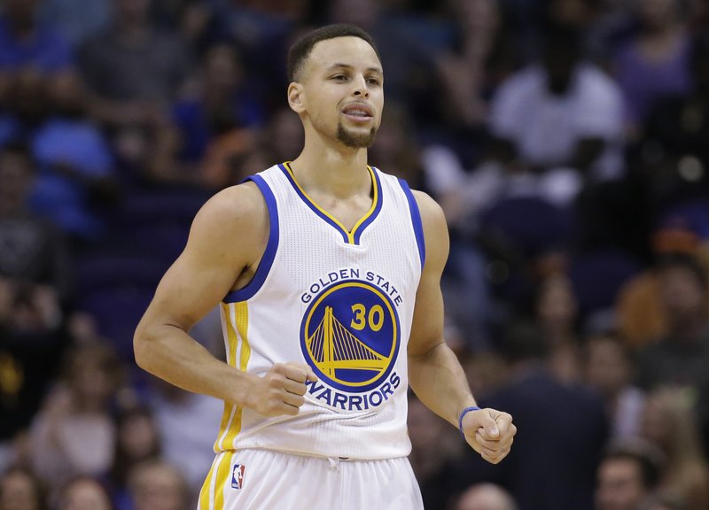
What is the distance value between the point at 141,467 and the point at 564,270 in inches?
251

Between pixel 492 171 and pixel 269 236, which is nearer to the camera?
pixel 269 236

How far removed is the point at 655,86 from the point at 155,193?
566 centimetres

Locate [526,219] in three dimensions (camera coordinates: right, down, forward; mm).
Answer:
(1551, -323, 23891)

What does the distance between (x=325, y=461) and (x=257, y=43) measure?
18.1 meters

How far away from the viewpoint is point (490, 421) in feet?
30.9

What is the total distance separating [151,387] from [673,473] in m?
4.86

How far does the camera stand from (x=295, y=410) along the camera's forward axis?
8875 mm

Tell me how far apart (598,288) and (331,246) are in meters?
13.2

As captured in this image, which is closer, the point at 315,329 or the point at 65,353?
the point at 315,329

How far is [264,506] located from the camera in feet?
31.2

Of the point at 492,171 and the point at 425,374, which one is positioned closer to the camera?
the point at 425,374

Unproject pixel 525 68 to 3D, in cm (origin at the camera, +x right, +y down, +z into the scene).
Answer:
(184, -201, 2862)

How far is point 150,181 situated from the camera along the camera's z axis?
78.8 ft

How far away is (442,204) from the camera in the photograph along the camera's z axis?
23297mm

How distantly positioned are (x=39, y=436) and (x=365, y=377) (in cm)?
975

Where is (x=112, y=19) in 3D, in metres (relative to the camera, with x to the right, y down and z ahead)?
(-2.43, -2.38, 26.73)

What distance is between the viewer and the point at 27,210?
22172 millimetres

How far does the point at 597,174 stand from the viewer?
25.0 meters

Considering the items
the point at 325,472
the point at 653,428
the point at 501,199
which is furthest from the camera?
the point at 501,199

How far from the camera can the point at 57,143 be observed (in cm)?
2362

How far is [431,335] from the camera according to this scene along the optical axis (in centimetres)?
1080

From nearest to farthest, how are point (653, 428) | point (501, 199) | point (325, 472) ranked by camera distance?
1. point (325, 472)
2. point (653, 428)
3. point (501, 199)
